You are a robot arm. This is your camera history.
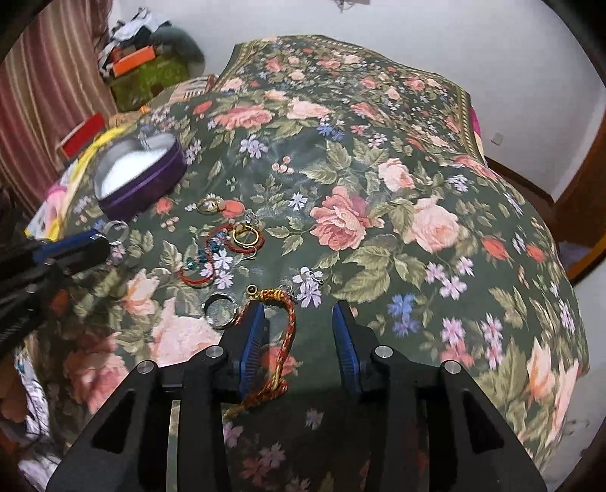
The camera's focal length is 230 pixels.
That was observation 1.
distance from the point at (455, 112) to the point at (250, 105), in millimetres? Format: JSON {"answer_mm": 619}
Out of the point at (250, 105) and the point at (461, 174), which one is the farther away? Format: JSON {"answer": "point at (250, 105)"}
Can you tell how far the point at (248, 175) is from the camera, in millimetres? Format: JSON {"answer_mm": 193}
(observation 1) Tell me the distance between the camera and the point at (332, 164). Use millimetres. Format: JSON {"answer_mm": 190}
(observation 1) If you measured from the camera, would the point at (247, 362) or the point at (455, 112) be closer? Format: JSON {"answer": "point at (247, 362)"}
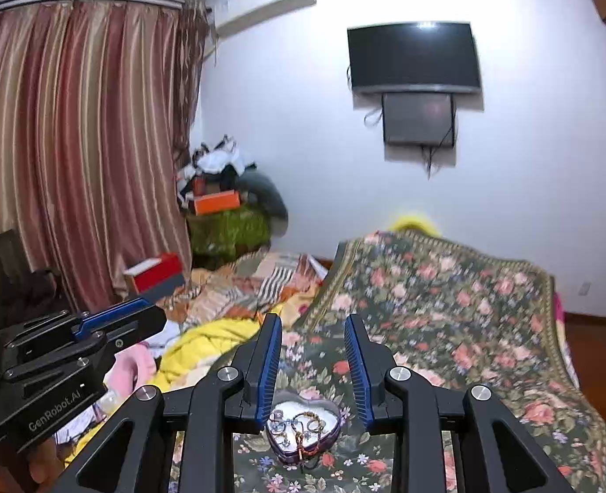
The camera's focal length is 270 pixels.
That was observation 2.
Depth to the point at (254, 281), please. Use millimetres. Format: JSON {"answer_mm": 1162}
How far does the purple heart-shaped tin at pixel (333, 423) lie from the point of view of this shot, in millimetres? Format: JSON {"answer_mm": 286}
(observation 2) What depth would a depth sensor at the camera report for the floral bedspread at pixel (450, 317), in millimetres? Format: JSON {"answer_mm": 573}
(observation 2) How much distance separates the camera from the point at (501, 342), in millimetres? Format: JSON {"answer_mm": 521}
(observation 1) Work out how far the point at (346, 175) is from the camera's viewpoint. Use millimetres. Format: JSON {"answer_mm": 187}
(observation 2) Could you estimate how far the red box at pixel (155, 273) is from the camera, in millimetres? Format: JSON {"answer_mm": 1137}
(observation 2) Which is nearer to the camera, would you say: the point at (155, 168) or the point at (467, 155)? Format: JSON {"answer": "point at (467, 155)"}
